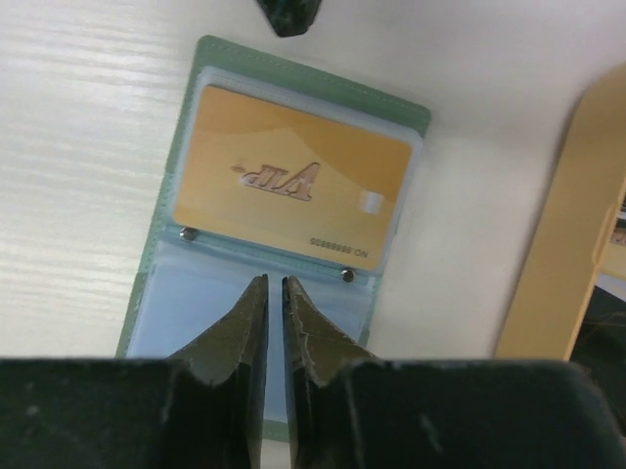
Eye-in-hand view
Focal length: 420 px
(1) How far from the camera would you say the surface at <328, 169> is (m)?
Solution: 0.169 meters.
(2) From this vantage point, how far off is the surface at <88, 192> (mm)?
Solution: 166 millimeters.
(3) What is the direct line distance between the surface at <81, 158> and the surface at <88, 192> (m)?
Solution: 0.014 meters.
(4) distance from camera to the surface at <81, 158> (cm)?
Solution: 16.4 centimeters.
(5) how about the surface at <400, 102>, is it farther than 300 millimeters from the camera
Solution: No.
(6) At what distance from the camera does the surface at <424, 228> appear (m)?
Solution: 0.198 meters.
